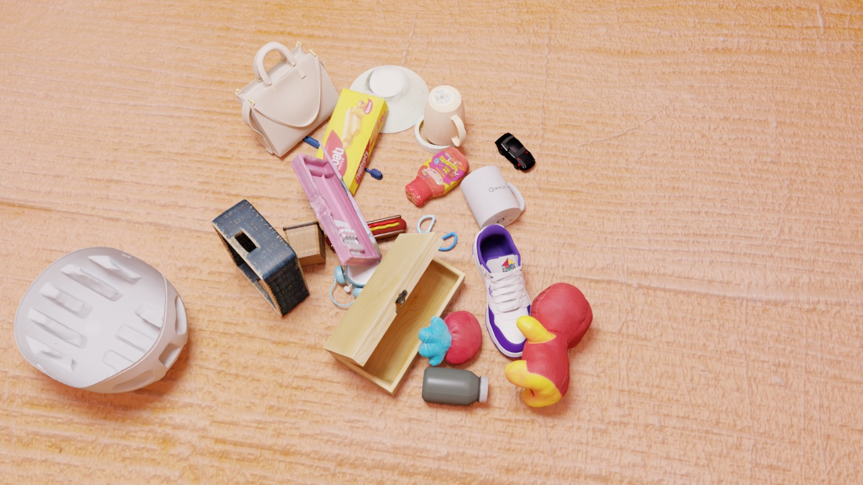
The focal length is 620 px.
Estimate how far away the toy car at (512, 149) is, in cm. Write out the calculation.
Opposite edges: (500, 136), (531, 169)
Actual size: about 9.1 cm
Size in the image = sqrt((531 - 500)^2 + (169 - 136)^2) = 45 px
Depth = focal length * actual size / size in the image = 620 * 9.1 / 45 = 125.4 cm
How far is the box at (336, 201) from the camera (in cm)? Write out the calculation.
Opposite edges: (306, 154), (365, 266)
Actual size: about 22.7 cm
Size in the image = sqrt((365 - 306)^2 + (266 - 154)^2) = 127 px
Depth = focal length * actual size / size in the image = 620 * 22.7 / 127 = 110.8 cm
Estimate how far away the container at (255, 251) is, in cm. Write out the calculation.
Opposite edges: (225, 211), (302, 301)
Actual size: about 20.7 cm
Size in the image = sqrt((302 - 225)^2 + (301 - 211)^2) = 118 px
Depth = focal length * actual size / size in the image = 620 * 20.7 / 118 = 108.8 cm
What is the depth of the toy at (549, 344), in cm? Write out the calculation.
Opposite edges: (568, 283), (525, 403)
Actual size: about 21.4 cm
Size in the image = sqrt((568 - 525)^2 + (403 - 283)^2) = 127 px
Depth = focal length * actual size / size in the image = 620 * 21.4 / 127 = 104.5 cm
